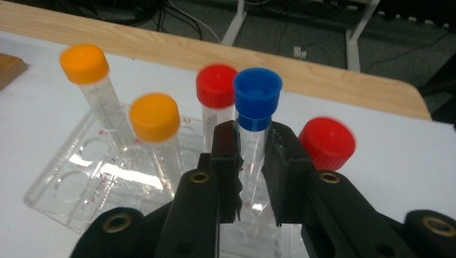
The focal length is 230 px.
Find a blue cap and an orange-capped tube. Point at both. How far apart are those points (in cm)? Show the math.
Blue cap: pixel (257, 81), depth ≈ 6.9 cm
Orange-capped tube: pixel (154, 110), depth ≈ 9.9 cm
Offset across the image ≈ 4.0 cm
Depth offset = 9.9 - 6.9 = 3.0 cm
Total distance = sqrt(offset across the image^2 + depth offset^2) = sqrt(4.0^2 + 3.0^2) = 5.0 cm
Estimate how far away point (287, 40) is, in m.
1.477
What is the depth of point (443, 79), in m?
1.002
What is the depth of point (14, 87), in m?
0.258
